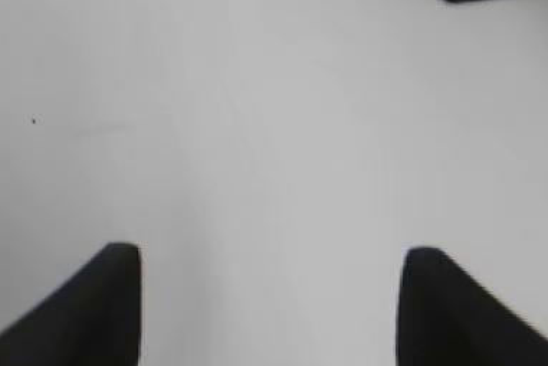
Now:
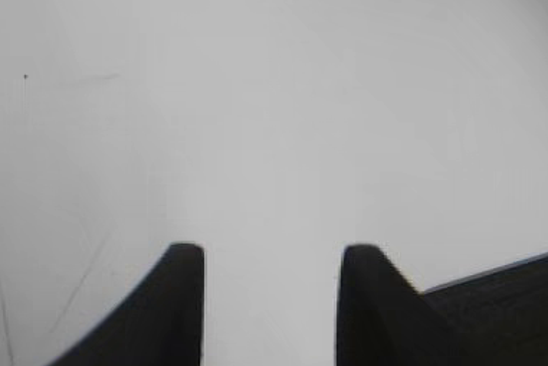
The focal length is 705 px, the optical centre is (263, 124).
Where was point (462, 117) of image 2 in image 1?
[499, 187]
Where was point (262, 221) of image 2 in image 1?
[281, 294]
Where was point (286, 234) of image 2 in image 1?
[306, 310]
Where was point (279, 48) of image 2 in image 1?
[307, 99]
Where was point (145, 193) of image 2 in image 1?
[158, 257]
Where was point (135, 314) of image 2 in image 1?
on the gripper
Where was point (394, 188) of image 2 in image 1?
hidden
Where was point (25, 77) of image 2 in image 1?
[35, 119]
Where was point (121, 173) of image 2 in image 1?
[133, 233]
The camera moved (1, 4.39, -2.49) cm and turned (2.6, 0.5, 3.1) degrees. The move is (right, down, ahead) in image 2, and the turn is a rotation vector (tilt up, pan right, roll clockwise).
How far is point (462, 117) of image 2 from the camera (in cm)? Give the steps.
Match in image 1: (499, 187)
Lens distortion: small
Corrected for the turn = (499, 187) rotated by (-2.6, -0.5, -3.1) degrees = (497, 206)
Parallax in y = 206 - 117 = 89 px
Pixels from centre = 206 - 124 = 82 px
Depth = (focal length * move down - pixels from centre * move ahead) / parallax = (705 * 4.39 - 82 * (-2.49)) / 89 = (3094.95 - (-204.18)) / 89 = 3299.13 / 89 = 37.1 cm
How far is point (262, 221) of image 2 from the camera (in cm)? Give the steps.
Match in image 1: (281, 294)
Lens distortion: small
Corrected for the turn = (281, 294) rotated by (-2.6, -0.5, -3.1) degrees = (285, 327)
Parallax in y = 327 - 221 = 106 px
Pixels from centre = 327 - 124 = 203 px
Depth = (focal length * move down - pixels from centre * move ahead) / parallax = (705 * 4.39 - 203 * (-2.49)) / 106 = (3094.95 - (-505.47)) / 106 = 3600.42 / 106 = 34.0 cm
